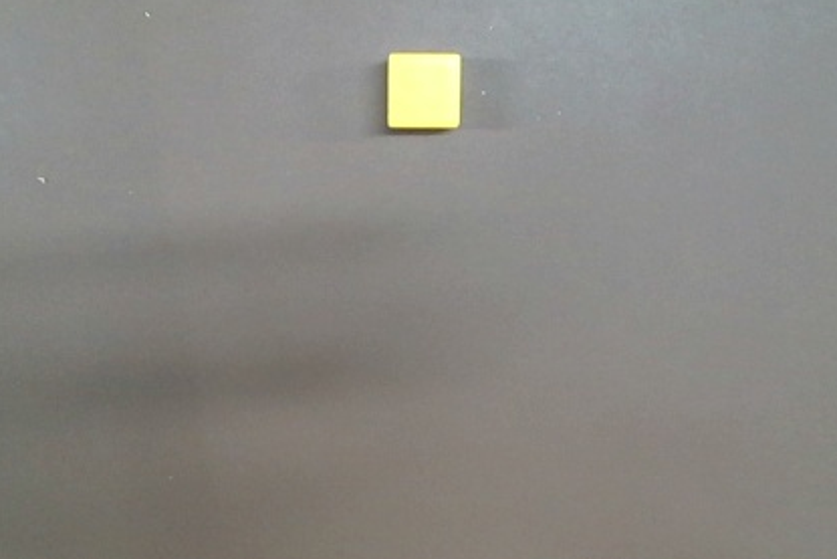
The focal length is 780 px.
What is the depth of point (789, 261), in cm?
59.9
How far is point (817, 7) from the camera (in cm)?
55.6
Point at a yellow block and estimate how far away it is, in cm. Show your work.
Position in the image: (424, 81)
Edges: (424, 53), (424, 128)
Span in the image = 128 - 53 = 75 px
Physical span ≈ 5.0 cm
Depth = focal length * physical span / span in the image = 780 * 5.0 / 75 = 52.0 cm
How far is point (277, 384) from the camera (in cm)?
63.9
